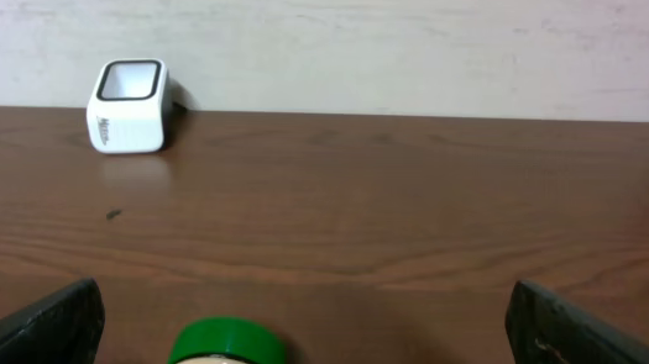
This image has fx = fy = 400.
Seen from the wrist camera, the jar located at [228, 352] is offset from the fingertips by 36 millimetres left.
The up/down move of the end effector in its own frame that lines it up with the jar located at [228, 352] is 93 millimetres down.
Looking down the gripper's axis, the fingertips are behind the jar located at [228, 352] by 70 millimetres.
